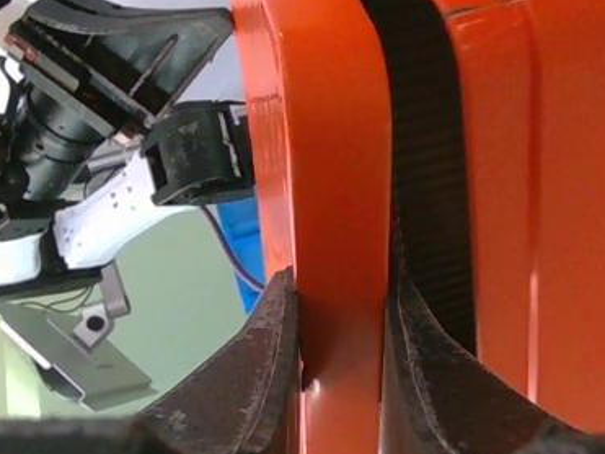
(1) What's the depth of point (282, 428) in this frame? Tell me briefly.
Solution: The depth of point (282, 428) is 0.073 metres.
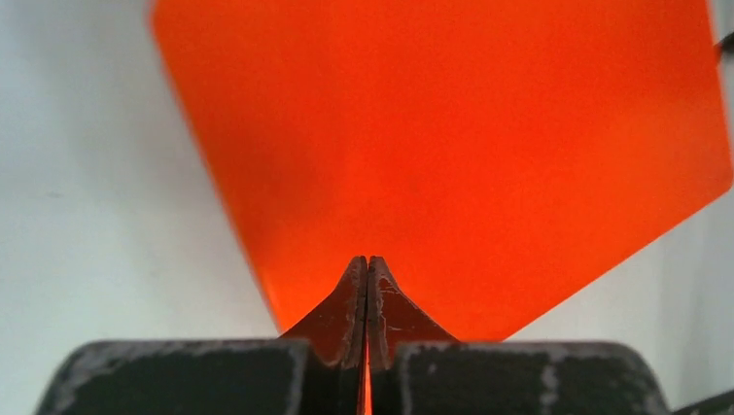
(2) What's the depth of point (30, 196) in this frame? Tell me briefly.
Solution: The depth of point (30, 196) is 0.190 metres.
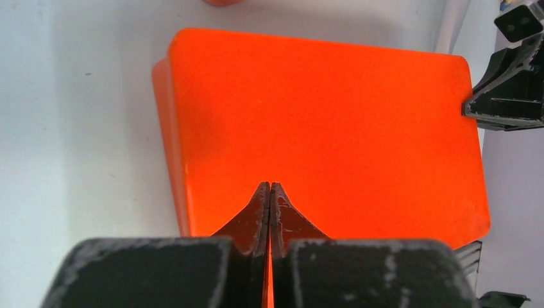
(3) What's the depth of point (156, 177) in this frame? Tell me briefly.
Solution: The depth of point (156, 177) is 0.211 metres.
